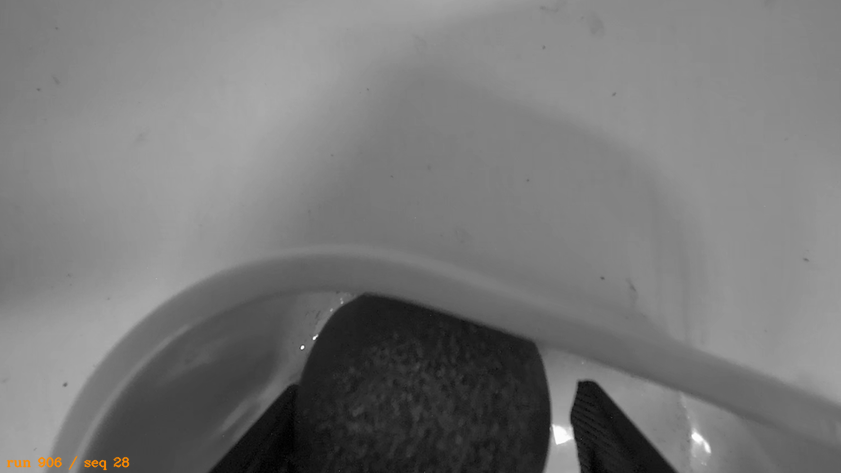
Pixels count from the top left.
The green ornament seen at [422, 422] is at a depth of 75 mm.
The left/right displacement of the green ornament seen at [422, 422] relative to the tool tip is 3 mm to the left.
